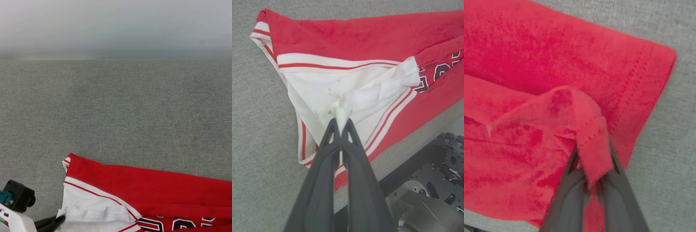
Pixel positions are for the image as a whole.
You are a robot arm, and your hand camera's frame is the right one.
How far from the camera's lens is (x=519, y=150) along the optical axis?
0.455 feet

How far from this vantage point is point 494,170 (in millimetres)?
143

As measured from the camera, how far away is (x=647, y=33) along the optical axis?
12.6 cm

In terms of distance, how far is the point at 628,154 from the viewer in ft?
0.431

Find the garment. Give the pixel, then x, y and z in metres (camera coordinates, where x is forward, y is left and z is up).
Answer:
[482,56], at (0.140, 0.059, 0.036)

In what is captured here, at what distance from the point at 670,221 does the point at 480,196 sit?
12.4 centimetres

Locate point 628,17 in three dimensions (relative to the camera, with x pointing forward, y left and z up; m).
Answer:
(0.127, -0.027, 0.056)

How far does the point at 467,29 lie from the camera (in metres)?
0.138

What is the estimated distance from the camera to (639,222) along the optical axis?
6.3 cm

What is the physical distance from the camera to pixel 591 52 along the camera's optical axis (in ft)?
0.418

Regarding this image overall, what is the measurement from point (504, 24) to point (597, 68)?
0.060 m

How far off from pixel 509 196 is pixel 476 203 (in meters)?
0.025

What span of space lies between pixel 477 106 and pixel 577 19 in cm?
7.7

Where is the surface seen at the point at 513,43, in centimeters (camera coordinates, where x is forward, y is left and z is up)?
(13.5, 3.9, 4.3)

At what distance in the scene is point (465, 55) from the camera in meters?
0.141
